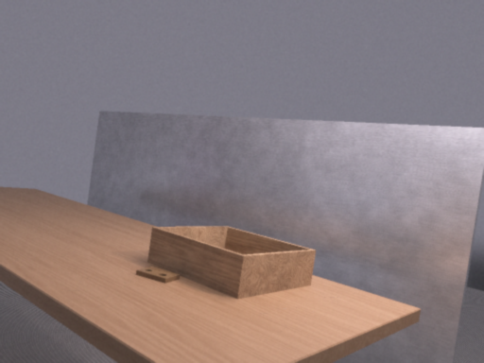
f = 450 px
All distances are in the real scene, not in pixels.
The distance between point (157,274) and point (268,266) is 0.221 m.
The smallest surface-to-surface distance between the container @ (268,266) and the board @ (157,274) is 0.020 m.
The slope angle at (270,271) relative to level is 90 deg.
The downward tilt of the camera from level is 2 deg.
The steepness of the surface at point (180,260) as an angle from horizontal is 90 deg.
